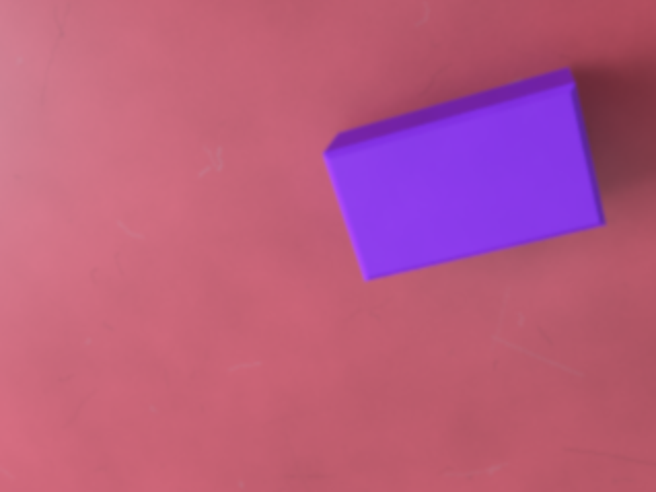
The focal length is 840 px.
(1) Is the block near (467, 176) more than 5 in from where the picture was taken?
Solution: Yes
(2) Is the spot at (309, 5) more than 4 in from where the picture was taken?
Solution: Yes
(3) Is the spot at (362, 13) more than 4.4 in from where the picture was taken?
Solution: Yes
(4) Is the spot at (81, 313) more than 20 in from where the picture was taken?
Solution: No
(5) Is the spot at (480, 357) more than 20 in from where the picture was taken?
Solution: No
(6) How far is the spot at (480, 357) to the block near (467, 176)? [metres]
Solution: I'd say 0.060 m.
